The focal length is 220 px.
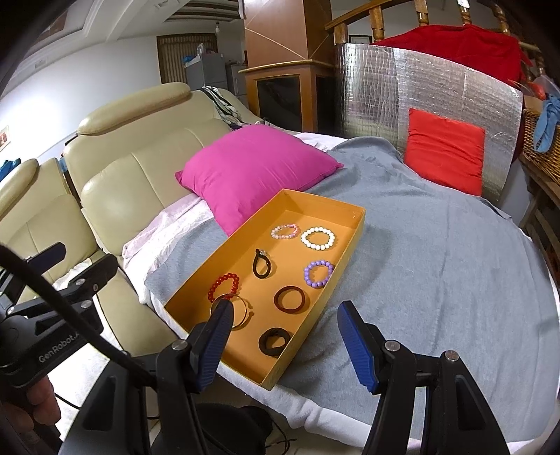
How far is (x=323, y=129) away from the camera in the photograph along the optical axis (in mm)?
1023

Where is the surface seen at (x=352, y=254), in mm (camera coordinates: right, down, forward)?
(135, 17, 406)

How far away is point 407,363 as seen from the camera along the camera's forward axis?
0.203ft

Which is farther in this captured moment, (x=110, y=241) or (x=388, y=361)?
(x=110, y=241)

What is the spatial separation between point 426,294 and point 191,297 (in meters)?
0.41

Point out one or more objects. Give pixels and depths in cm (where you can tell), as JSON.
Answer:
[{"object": "red bead bracelet", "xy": [224, 285]}, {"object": "pink bead bracelet", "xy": [285, 231]}, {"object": "cream sofa", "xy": [140, 158], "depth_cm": 55.2}, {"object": "white bead bracelet", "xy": [317, 238]}, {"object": "orange tray", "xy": [354, 245]}, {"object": "pink cushion", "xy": [256, 168], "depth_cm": 49.7}]

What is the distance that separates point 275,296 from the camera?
342mm

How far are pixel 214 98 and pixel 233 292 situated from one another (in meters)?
0.97

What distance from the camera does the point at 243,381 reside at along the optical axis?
0.32 m

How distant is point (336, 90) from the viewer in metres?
0.91

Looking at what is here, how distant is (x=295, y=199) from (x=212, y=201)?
0.20 metres

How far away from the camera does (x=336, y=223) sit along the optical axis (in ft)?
1.52

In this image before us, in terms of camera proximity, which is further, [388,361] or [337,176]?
[337,176]

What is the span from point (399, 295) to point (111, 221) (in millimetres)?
766

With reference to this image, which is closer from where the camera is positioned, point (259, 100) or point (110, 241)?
point (110, 241)

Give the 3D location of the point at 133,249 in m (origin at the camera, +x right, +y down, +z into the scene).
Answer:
(-0.434, 0.012, 0.511)

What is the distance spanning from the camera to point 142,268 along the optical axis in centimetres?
44.8

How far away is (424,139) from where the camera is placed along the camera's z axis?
729 millimetres
